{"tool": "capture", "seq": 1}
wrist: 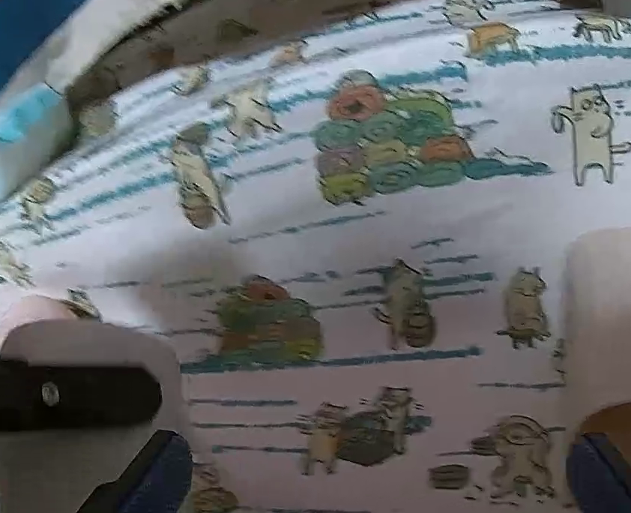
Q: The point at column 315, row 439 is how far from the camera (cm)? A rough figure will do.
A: 21
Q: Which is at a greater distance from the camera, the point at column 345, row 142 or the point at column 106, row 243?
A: point at column 106, row 243
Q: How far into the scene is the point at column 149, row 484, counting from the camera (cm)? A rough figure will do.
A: 9
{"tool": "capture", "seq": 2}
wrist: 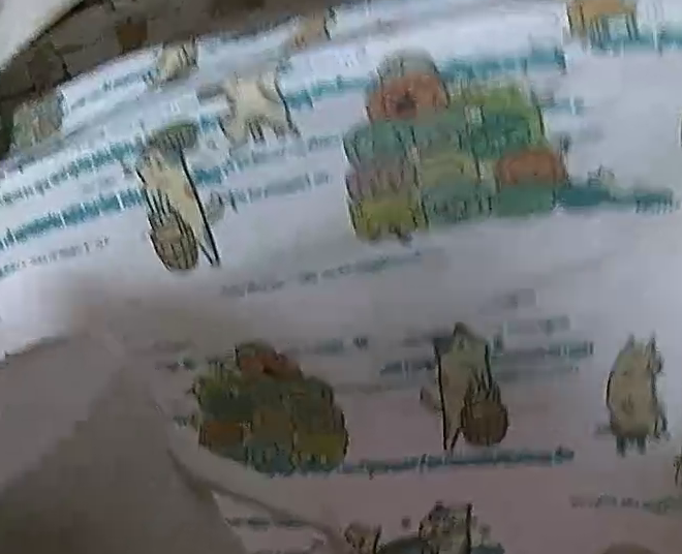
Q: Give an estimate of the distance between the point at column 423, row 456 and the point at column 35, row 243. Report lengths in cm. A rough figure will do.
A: 19
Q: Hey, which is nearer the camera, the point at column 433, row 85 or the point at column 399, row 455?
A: point at column 433, row 85
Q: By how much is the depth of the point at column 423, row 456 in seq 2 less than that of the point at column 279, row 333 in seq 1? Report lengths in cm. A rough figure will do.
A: 4
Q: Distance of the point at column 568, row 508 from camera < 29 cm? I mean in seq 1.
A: Yes.
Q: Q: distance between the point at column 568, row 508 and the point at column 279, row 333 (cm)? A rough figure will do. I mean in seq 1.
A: 19
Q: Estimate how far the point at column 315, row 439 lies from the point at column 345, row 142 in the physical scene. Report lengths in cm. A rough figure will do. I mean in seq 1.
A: 14
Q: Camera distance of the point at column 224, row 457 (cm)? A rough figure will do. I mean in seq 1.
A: 22
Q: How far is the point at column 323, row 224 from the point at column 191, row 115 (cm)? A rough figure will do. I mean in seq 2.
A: 6
